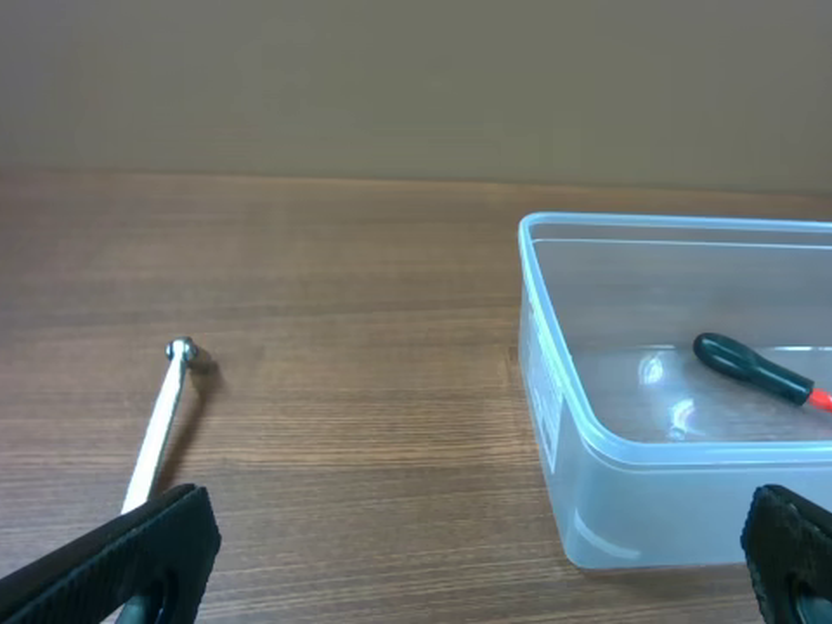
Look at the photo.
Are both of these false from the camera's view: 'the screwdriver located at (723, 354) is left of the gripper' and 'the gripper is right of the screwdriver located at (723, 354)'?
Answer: yes
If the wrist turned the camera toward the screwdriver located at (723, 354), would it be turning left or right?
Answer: right
